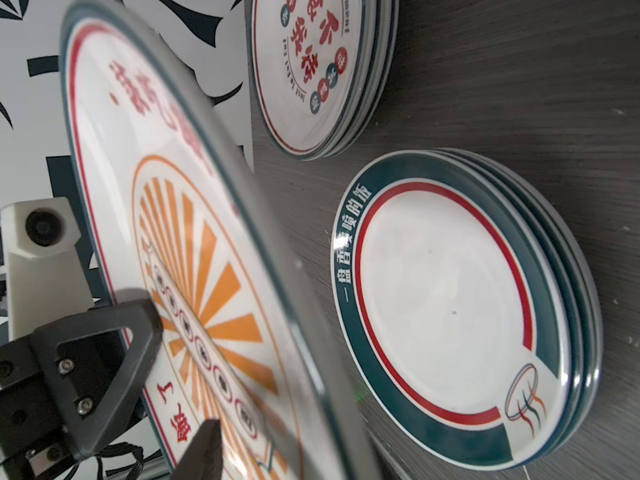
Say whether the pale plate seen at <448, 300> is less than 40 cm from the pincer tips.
yes
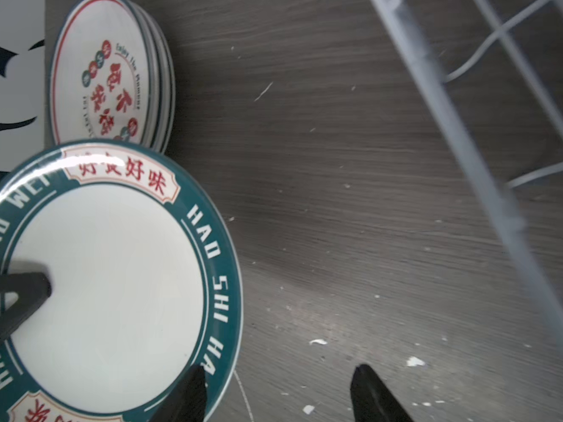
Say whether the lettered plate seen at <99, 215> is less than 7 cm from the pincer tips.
no
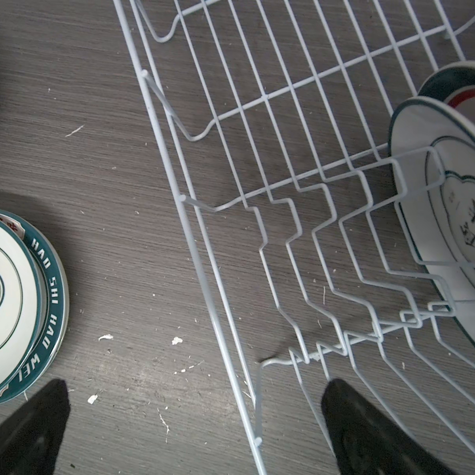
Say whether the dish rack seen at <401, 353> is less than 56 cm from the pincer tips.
yes
